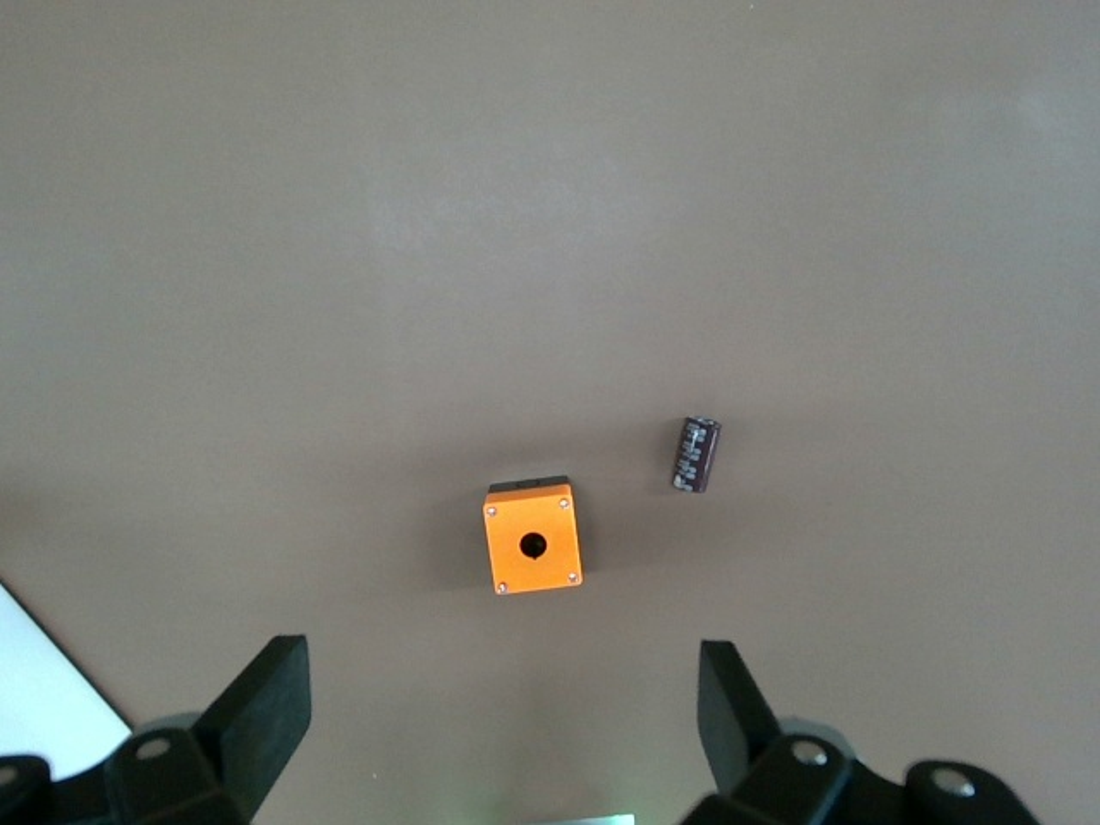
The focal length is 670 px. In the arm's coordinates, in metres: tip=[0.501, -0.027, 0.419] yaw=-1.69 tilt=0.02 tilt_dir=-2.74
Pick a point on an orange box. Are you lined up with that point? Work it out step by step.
Orange box: at (528, 514)
Where the gripper would land: (532, 419)
Offset right in the image ≈ -0.003 m
Offset up in the image ≈ -0.069 m
Image right, in the arm's axes = (cos(yaw), sin(yaw)) = (cos(-1.69), sin(-1.69)) = (-0.119, -0.993)
Image up, in the arm's axes = (-sin(yaw), cos(yaw)) = (0.993, -0.119)
Move = offset right · image right + offset up · image up = -0.003 · (-0.119, -0.993) + (-0.069) · (0.993, -0.119) = (-0.068, 0.011) m
Target = tip + move = (0.501, -0.027) + (-0.068, 0.011) = (0.433, -0.016) m
Distance to move = √((-0.068)² + 0.011²) = 0.069 m
Lined up (within 0.02 m)? 0.069 ≥ 0.02, so no
